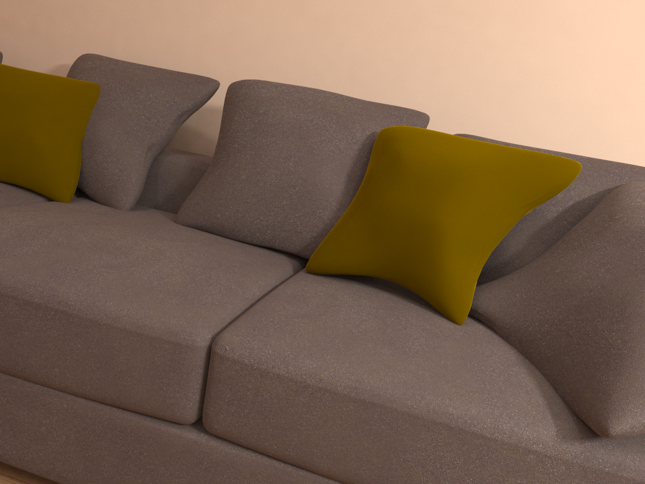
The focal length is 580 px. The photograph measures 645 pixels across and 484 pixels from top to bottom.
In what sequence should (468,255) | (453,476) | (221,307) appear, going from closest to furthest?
(453,476) → (221,307) → (468,255)

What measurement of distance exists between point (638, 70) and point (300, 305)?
1685 millimetres

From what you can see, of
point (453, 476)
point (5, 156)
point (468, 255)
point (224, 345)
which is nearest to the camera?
point (453, 476)

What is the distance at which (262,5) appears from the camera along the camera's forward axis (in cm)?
253

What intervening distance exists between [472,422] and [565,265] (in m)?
0.51

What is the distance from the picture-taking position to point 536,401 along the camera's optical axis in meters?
1.18

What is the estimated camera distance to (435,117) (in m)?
2.43

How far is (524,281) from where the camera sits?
1.47m

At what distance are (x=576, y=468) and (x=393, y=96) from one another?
1740 mm

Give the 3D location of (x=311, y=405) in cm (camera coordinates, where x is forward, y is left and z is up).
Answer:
(119, 2, -34)

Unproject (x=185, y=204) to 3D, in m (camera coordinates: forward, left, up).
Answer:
(2.07, 0.49, 0.14)

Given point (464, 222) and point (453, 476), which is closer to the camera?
point (453, 476)

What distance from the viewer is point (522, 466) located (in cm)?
110

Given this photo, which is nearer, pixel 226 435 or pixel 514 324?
pixel 226 435

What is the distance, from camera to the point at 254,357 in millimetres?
1217

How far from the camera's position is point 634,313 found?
115cm

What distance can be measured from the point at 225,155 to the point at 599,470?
1476 millimetres

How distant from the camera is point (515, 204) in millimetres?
1534

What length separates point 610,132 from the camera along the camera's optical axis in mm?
2266

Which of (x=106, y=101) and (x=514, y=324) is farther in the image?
(x=106, y=101)

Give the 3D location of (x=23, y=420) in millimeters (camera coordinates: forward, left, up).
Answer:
(1412, 729, -436)

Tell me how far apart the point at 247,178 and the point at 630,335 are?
124 centimetres

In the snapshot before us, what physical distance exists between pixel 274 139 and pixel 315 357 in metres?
0.94
